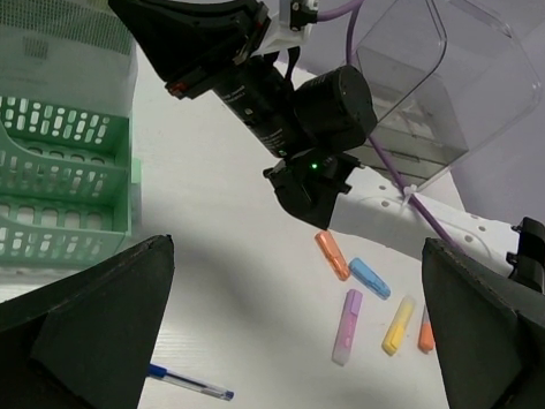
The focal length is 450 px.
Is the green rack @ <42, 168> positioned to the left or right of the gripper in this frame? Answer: Left.
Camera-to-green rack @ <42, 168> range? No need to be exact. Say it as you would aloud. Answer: Forty-seven centimetres.
